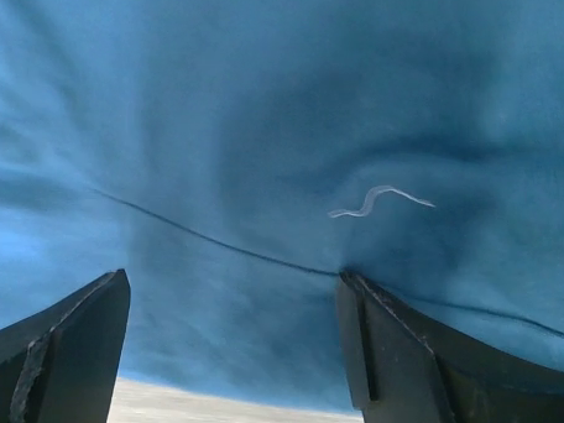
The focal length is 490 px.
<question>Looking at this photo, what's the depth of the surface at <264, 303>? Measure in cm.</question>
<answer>Close to 15.3 cm.</answer>
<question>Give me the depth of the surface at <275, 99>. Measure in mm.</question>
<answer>Close to 133 mm.</answer>
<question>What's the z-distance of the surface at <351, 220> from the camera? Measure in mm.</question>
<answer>The depth is 140 mm.</answer>
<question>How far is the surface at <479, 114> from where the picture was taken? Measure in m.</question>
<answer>0.125 m from the camera.</answer>
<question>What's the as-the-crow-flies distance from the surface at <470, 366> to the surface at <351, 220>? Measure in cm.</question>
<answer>About 6.6 cm apart.</answer>
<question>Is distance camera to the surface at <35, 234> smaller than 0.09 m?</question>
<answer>no</answer>
